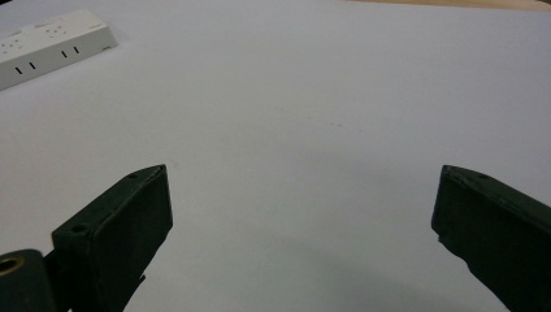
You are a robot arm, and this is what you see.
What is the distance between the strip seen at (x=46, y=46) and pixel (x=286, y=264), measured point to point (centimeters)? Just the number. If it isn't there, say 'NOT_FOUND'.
33.2
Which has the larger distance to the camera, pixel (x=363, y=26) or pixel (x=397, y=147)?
pixel (x=363, y=26)
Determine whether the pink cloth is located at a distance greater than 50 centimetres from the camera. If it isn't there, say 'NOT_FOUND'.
NOT_FOUND
